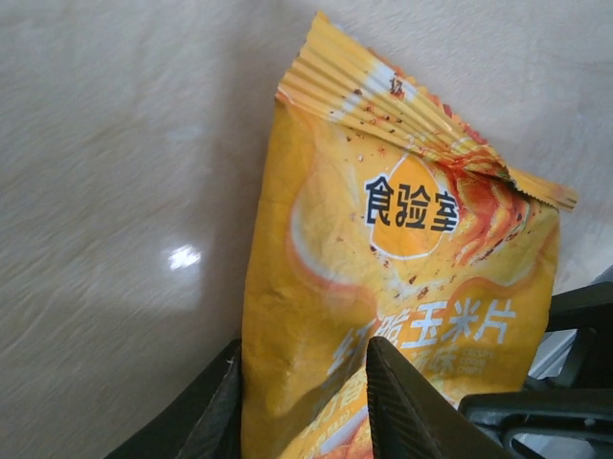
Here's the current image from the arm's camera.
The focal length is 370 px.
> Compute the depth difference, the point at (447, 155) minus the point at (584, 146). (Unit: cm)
about -9.4 cm
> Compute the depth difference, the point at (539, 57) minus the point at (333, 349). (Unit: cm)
about 5.3 cm
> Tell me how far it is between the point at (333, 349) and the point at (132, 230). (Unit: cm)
about 4.9 cm
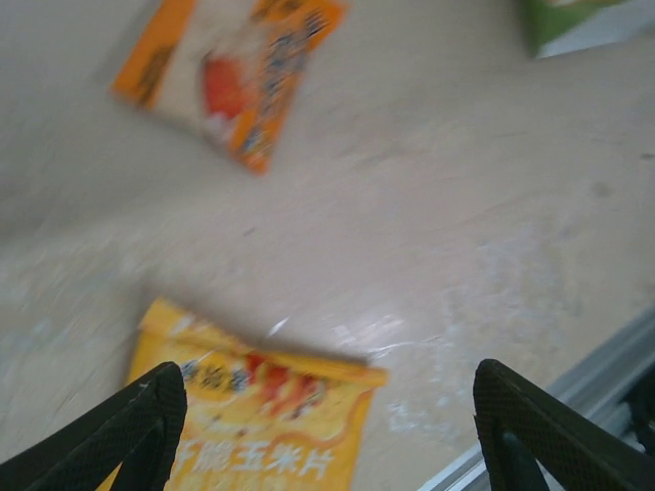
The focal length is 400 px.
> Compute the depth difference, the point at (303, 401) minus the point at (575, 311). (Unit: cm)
about -11.7 cm
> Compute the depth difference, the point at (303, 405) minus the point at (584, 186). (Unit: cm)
about -11.7 cm
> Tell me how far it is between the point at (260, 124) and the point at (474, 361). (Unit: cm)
about 21.0 cm
